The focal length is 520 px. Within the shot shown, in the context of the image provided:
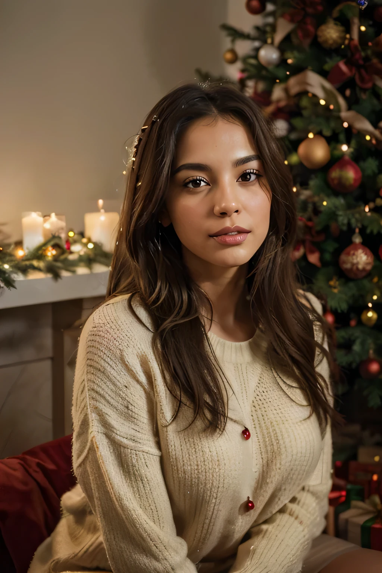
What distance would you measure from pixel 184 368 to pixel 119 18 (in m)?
2.65

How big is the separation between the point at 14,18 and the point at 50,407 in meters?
1.86

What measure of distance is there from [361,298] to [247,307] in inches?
39.3

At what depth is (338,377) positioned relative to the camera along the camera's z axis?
2.04 meters

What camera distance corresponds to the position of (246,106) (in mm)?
1011

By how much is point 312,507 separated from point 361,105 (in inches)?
57.1

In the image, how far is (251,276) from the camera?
1.17m

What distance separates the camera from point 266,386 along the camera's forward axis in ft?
3.48

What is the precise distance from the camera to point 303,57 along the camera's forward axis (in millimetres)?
1968

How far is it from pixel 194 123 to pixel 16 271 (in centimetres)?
133

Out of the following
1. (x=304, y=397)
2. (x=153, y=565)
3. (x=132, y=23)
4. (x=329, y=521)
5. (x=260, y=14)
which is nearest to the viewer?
(x=153, y=565)

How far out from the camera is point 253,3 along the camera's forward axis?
2150 millimetres

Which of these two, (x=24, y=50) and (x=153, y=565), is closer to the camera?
(x=153, y=565)

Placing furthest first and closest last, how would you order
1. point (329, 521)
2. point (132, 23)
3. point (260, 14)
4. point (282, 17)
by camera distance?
point (132, 23)
point (260, 14)
point (282, 17)
point (329, 521)

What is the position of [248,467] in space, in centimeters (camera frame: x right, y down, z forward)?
(11, 34, 98)

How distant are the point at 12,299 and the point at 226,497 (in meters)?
1.39

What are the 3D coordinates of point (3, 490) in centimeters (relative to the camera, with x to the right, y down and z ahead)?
(-42, 46, 116)

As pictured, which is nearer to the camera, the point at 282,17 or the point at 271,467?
the point at 271,467

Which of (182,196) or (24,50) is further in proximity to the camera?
(24,50)

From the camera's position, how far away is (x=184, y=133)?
0.97 m

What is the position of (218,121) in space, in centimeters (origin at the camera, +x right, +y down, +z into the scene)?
(5, -31, 98)

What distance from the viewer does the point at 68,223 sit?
2.87 metres

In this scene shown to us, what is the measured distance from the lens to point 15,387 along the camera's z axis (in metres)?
2.31
